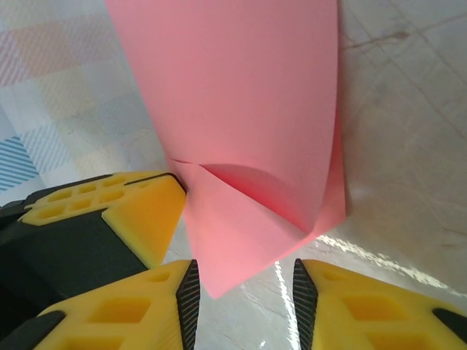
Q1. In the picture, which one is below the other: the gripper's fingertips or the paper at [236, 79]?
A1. the gripper's fingertips

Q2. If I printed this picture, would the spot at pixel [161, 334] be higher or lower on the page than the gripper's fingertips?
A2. lower

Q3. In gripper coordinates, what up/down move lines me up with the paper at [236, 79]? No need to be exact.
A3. up 0.05 meters

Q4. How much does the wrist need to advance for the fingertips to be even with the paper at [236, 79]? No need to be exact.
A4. 0.03 meters

